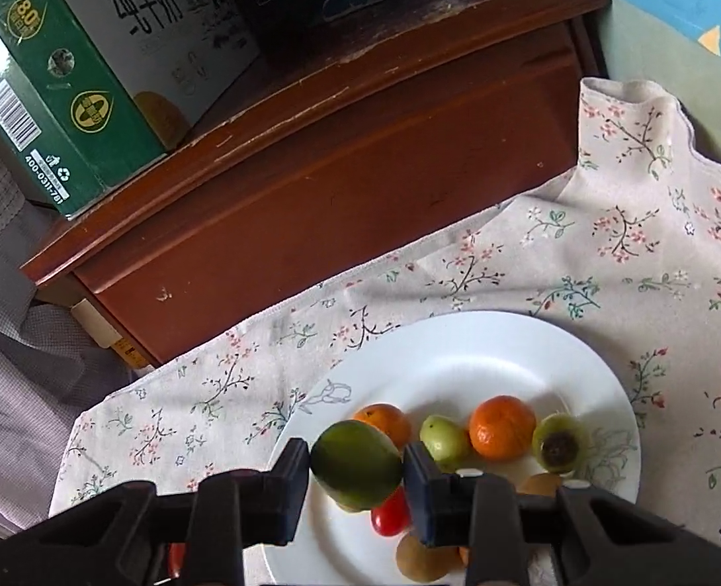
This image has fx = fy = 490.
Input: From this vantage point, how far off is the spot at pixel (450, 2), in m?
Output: 0.290 m
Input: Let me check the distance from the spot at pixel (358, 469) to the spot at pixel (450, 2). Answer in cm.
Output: 30.0 cm
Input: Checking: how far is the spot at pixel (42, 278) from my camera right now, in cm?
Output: 35.5 cm
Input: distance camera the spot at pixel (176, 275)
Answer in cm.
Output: 38.1 cm
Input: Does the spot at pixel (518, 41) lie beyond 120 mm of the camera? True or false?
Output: true
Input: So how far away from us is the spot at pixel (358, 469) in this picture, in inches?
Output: 5.2 in
